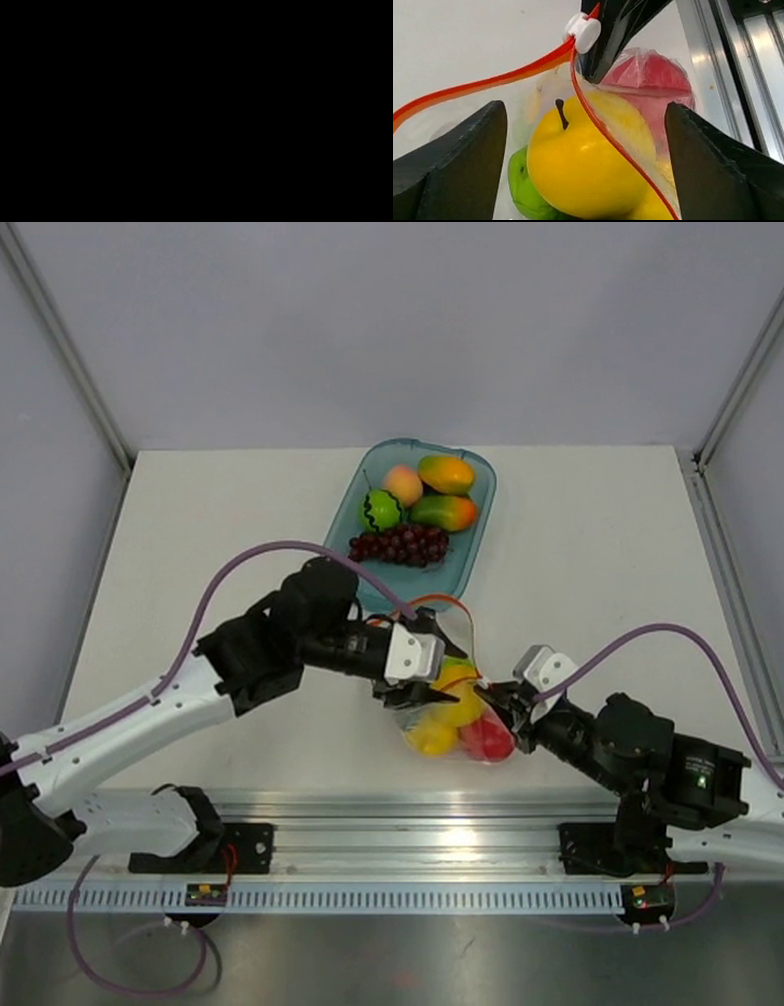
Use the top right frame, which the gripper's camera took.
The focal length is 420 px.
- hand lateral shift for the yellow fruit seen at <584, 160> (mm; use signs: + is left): +4
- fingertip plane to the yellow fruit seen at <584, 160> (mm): 29
